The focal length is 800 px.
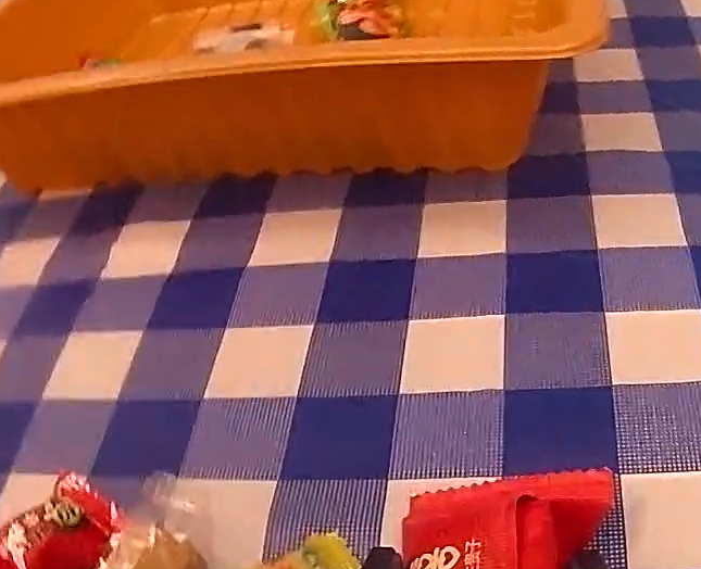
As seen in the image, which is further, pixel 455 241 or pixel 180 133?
pixel 180 133

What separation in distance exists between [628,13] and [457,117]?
157mm

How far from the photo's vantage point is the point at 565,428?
0.646ft

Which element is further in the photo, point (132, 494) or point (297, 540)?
point (132, 494)

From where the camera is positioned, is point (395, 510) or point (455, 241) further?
point (455, 241)

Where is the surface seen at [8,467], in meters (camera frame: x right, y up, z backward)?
(-0.105, -0.052, -0.226)

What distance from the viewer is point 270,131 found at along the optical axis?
285 mm

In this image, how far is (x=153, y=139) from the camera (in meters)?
0.297

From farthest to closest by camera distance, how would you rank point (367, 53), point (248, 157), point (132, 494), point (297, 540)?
point (248, 157)
point (367, 53)
point (132, 494)
point (297, 540)

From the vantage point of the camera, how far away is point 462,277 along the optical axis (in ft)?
0.807

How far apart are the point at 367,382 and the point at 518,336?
44 mm

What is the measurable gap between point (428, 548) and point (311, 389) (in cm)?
9.2

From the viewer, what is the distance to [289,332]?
0.797 ft

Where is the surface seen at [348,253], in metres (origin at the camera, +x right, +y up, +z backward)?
(-0.001, 0.010, -0.266)

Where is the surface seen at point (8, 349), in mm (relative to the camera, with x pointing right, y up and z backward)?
(-120, -20, -267)

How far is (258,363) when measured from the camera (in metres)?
0.236

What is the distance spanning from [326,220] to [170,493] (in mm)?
115

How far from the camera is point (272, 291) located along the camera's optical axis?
25.9 centimetres

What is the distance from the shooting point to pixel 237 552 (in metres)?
0.189

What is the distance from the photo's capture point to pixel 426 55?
22.7 cm

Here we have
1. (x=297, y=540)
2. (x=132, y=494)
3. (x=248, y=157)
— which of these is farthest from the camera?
(x=248, y=157)

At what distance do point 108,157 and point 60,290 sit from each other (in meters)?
0.058

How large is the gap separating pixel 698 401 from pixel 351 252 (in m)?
0.121
